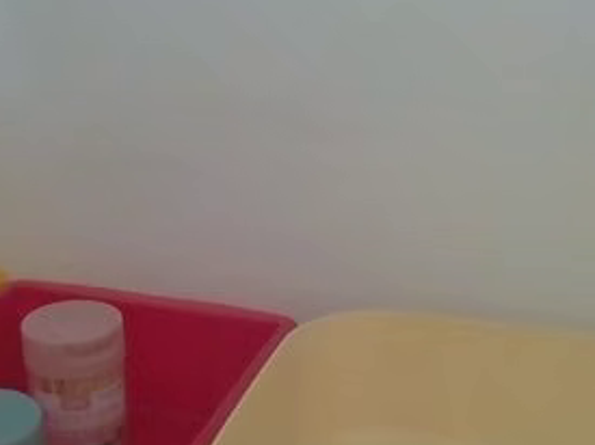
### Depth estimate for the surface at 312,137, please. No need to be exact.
About 47 centimeters from the camera.

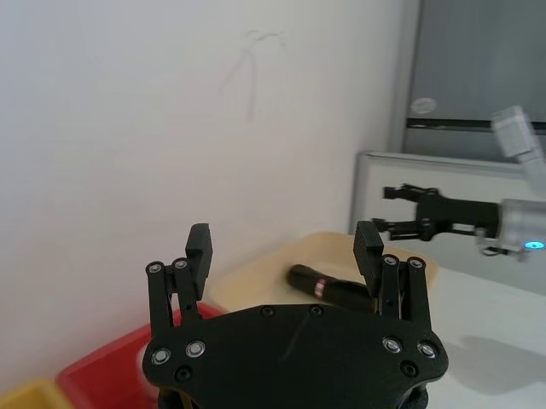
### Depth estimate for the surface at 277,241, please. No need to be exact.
About 68 centimeters from the camera.

